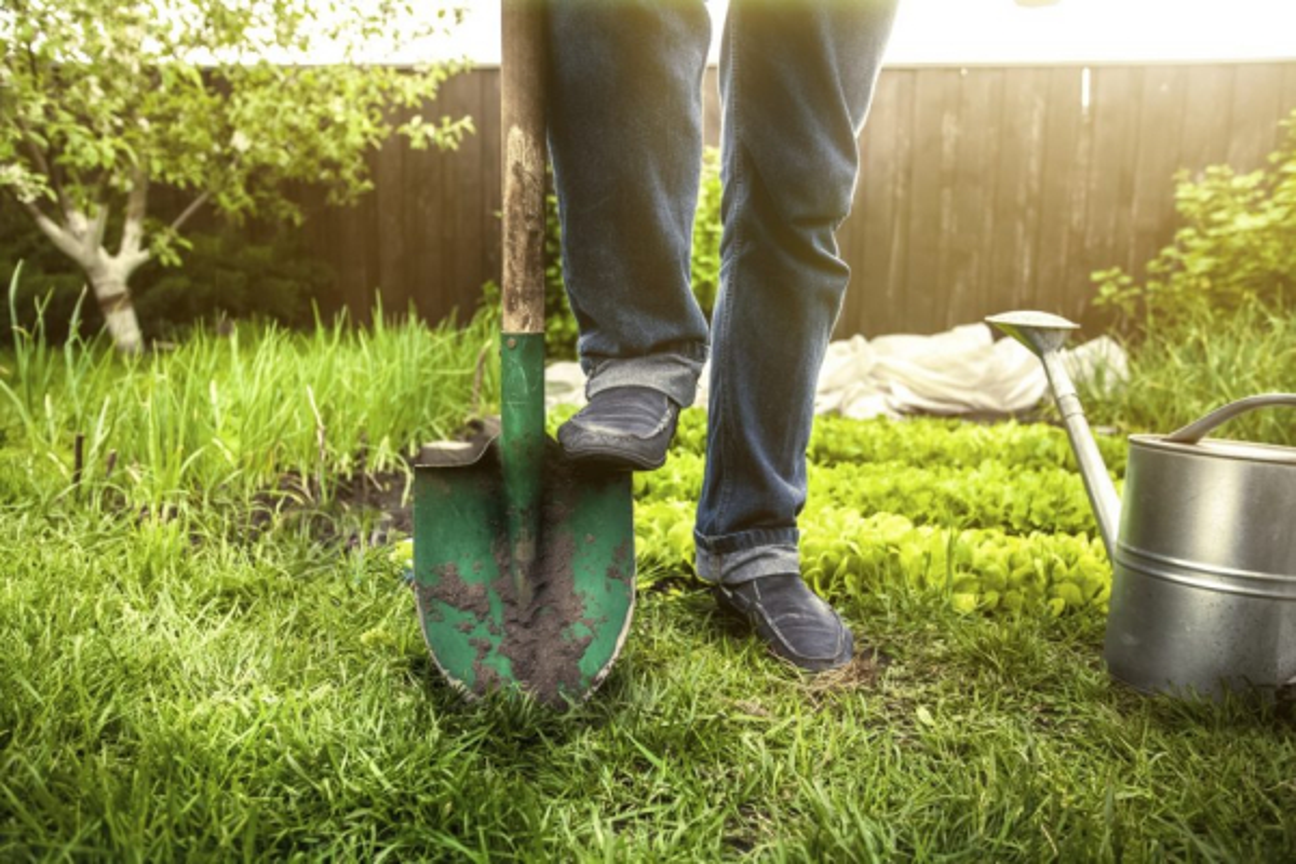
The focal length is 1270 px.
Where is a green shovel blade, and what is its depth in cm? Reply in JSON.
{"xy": [523, 554], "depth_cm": 125.5}
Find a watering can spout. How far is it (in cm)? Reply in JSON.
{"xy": [1070, 409], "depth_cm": 145.3}
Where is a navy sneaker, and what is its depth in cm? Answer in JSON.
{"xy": [791, 621], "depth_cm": 142.7}
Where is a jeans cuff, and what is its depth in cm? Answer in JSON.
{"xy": [651, 374], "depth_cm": 134.0}
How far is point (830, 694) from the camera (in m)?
1.335
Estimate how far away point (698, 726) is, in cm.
123.1
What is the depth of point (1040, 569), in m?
1.616
